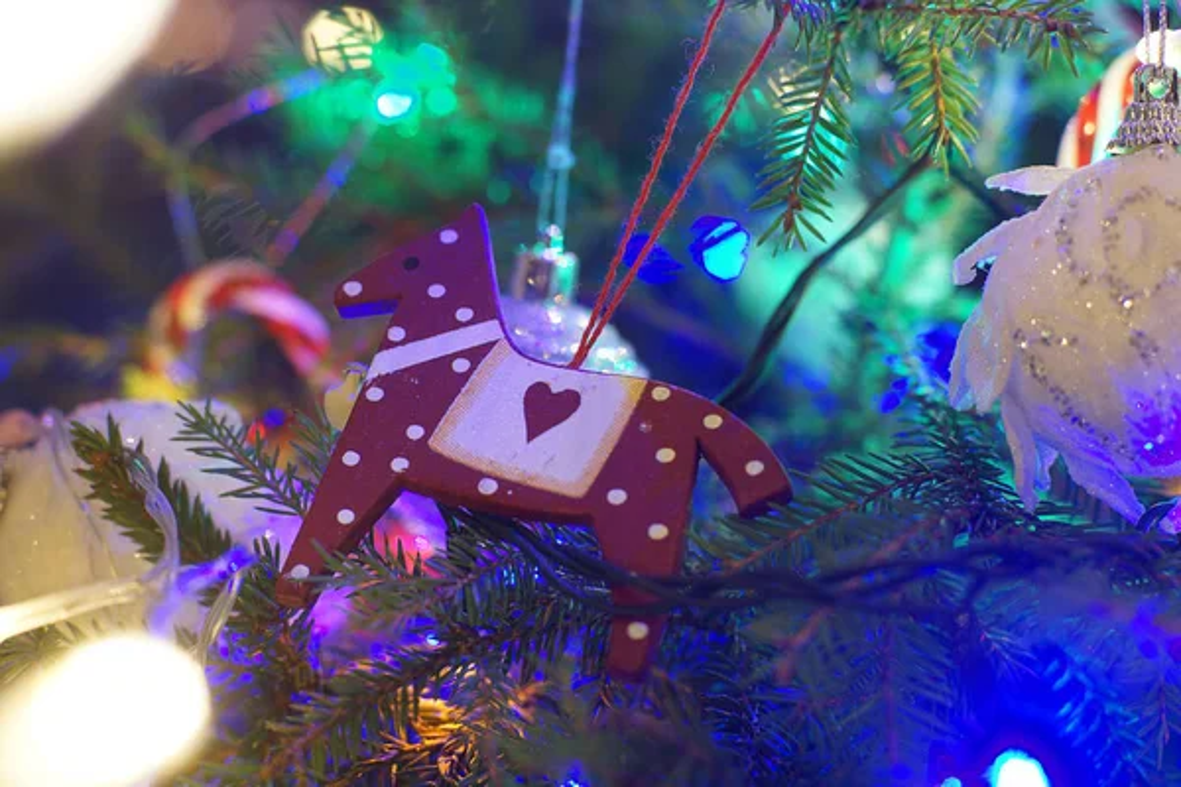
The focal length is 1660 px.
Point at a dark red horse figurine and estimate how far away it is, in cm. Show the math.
Pixel: (518, 431)
Endpoints: (337, 305), (750, 514)
Apparent size = sqrt((750 - 337)^2 + (514 - 305)^2) = 463 px
Actual size: about 6.9 cm
Distance = focal length * actual size / apparent size = 1660 * 6.9 / 463 = 24.7 cm
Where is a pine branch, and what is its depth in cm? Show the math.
Pixel: (808, 144)
Endpoints: (786, 244), (837, 26)
Apparent size = sqrt((837 - 786)^2 + (244 - 26)^2) = 224 px
Actual size: about 3.6 cm
Distance = focal length * actual size / apparent size = 1660 * 3.6 / 224 = 26.7 cm
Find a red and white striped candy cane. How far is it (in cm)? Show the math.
Pixel: (235, 300)
Endpoints: (152, 311), (323, 317)
Apparent size = sqrt((323 - 152)^2 + (317 - 311)^2) = 171 px
Actual size: about 4.3 cm
Distance = focal length * actual size / apparent size = 1660 * 4.3 / 171 = 41.7 cm
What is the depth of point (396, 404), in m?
0.256
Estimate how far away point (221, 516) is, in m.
0.288
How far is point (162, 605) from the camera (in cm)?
24.0
